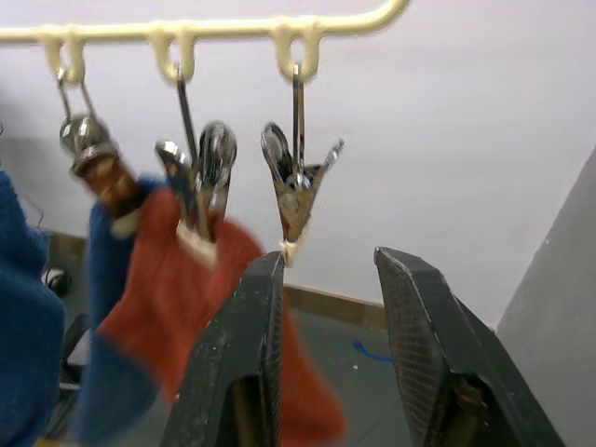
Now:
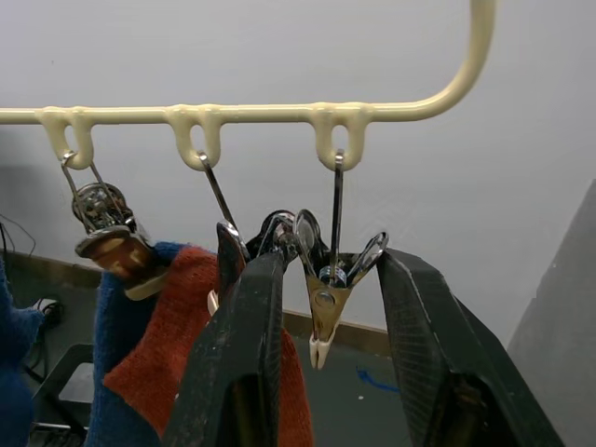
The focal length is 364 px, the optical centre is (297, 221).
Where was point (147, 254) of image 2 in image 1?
moved
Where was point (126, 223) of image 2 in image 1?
moved
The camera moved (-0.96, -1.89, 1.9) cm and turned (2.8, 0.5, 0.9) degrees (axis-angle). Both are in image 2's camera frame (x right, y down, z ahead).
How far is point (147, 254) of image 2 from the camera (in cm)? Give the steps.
In image 1: it moved, so can't triangulate
Estimated depth ≈ 13.5 cm
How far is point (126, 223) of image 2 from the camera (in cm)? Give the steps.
In image 1: it moved, so can't triangulate
Estimated depth ≈ 13.0 cm
